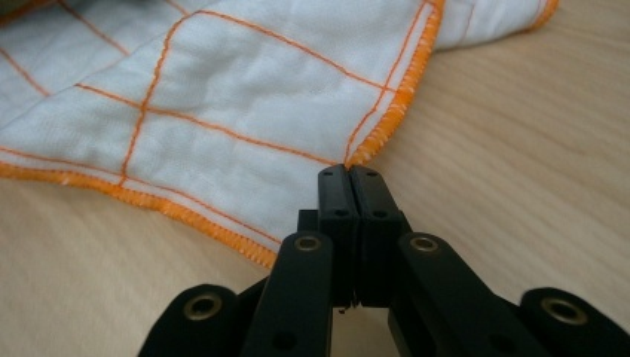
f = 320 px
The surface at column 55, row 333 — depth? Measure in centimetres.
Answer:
11.6
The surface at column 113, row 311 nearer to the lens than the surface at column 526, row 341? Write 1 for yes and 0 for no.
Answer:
0
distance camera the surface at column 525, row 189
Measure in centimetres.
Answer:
13.7
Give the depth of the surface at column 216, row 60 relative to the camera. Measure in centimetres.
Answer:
16.1
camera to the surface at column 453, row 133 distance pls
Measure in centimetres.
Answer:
15.2
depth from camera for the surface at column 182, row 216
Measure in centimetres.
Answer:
13.3
